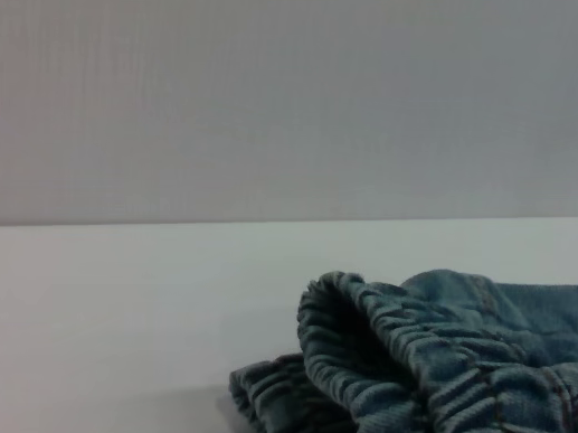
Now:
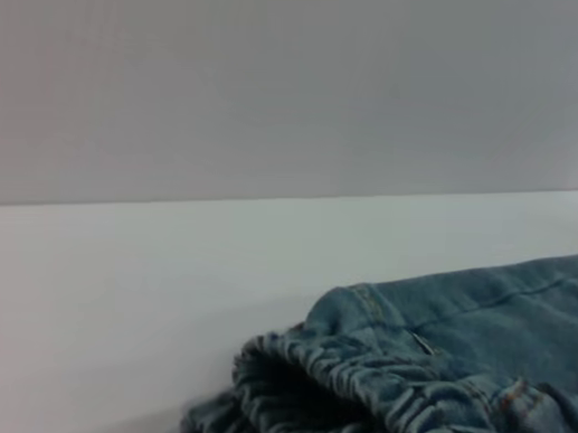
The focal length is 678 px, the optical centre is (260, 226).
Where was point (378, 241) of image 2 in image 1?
[568, 257]
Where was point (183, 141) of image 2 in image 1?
[360, 156]
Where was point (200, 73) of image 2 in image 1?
[377, 88]
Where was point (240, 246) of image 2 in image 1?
[419, 260]
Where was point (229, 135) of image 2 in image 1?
[405, 150]
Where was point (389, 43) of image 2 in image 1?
[572, 48]
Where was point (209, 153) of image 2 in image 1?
[385, 168]
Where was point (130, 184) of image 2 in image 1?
[309, 200]
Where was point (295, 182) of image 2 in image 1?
[473, 198]
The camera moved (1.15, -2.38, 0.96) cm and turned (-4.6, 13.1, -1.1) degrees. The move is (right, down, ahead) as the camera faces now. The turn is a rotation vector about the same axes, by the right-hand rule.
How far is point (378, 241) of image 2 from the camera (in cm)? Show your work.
Same point in image 1: (568, 257)
Lens distortion: small
With the camera's turn undone = (568, 257) rotated by (4.6, -13.1, 1.1) degrees = (396, 206)
Shift in y = 206 - 241 = -35 px
Pixels from centre = 206 - 226 = -20 px
Depth = (focal length * move down - pixels from centre * move ahead) / shift = (678 * (-2.38) - (-20) * 0.96) / (-35) = (-1613.64 - (-19.2)) / (-35) = -1594.44 / (-35) = 45.6 cm
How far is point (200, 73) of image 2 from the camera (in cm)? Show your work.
Same point in image 1: (377, 88)
Lens distortion: small
With the camera's turn undone = (377, 88) rotated by (4.6, -13.1, 1.1) degrees = (225, 33)
Shift in y = 33 - 73 = -40 px
Pixels from centre = 33 - 226 = -193 px
Depth = (focal length * move down - pixels from centre * move ahead) / shift = (678 * (-2.38) - (-193) * 0.96) / (-40) = (-1613.64 - (-185.28)) / (-40) = -1428.36 / (-40) = 35.7 cm
